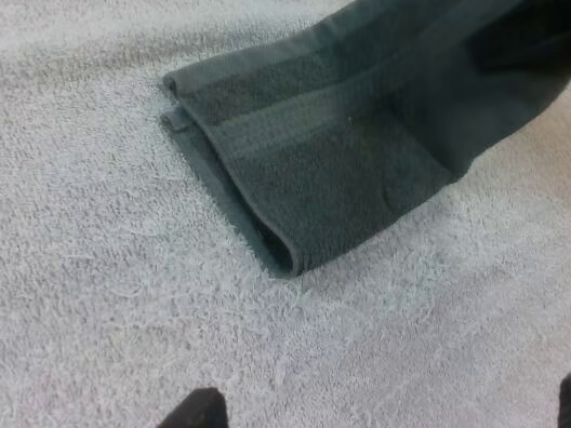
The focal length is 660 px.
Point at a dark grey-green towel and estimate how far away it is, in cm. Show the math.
Location: (320, 133)
Edges: (336, 13), (431, 196)
Size in pixels = √((431 − 336)² + (196 − 13)²) = 206 px
Actual size ≈ 13.7 cm
Distance = focal length × actual size ÷ size in pixels = 660 × 13.7 ÷ 206 = 43.9 cm
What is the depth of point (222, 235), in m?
0.363
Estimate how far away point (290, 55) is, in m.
0.424
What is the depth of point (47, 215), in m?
0.316
